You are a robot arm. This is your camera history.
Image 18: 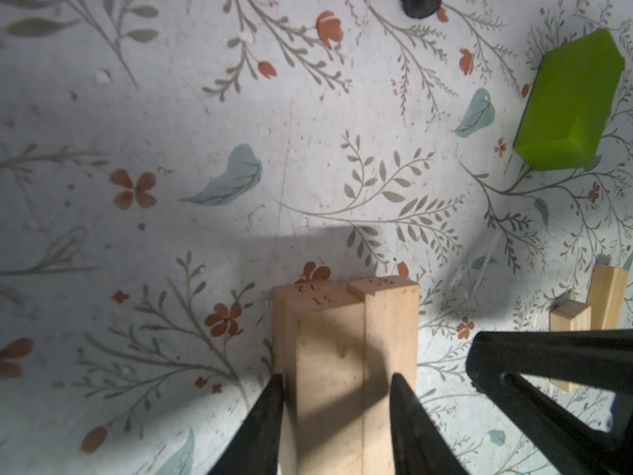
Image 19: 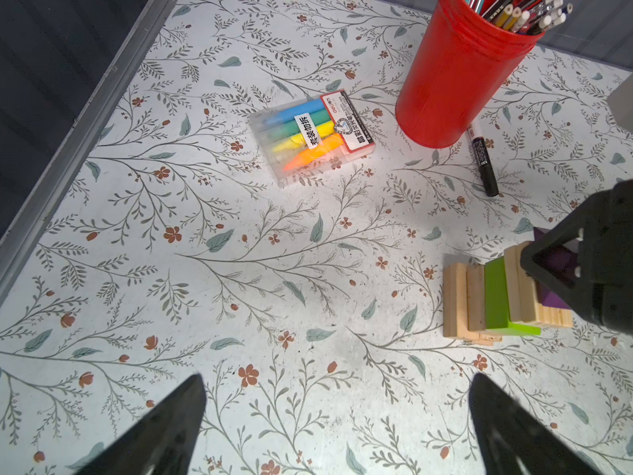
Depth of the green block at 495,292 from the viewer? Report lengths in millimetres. approx. 230 mm
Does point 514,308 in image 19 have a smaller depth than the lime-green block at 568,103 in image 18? no
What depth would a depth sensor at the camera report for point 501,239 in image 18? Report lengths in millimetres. approx. 158 mm
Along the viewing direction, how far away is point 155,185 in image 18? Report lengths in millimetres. approx. 89 mm
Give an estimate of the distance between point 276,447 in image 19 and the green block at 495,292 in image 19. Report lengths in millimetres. approx. 241 mm
